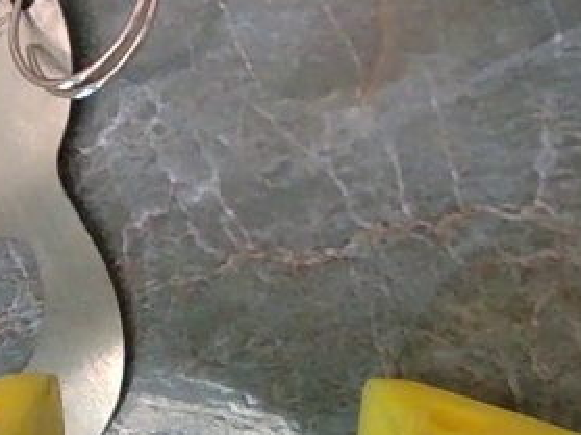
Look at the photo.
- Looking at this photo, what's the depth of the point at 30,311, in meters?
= 0.113
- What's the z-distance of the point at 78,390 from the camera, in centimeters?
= 11.2
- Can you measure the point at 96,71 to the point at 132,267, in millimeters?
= 26
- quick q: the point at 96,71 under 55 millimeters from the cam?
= nope
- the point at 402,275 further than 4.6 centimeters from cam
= yep
